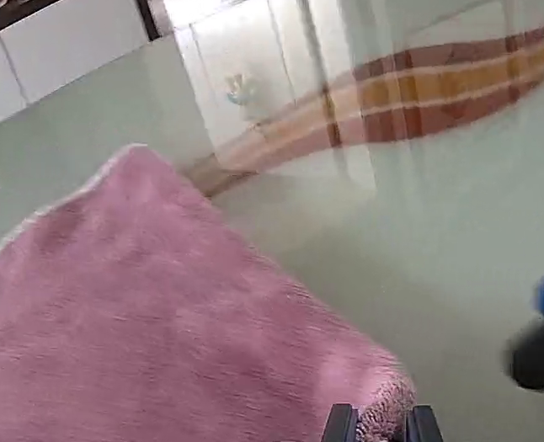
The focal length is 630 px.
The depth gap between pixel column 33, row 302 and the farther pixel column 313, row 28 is 24 cm.
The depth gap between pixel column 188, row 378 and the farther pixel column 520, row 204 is 4 cm.
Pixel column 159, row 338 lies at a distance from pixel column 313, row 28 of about 37 cm.
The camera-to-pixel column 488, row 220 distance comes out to 28 cm.
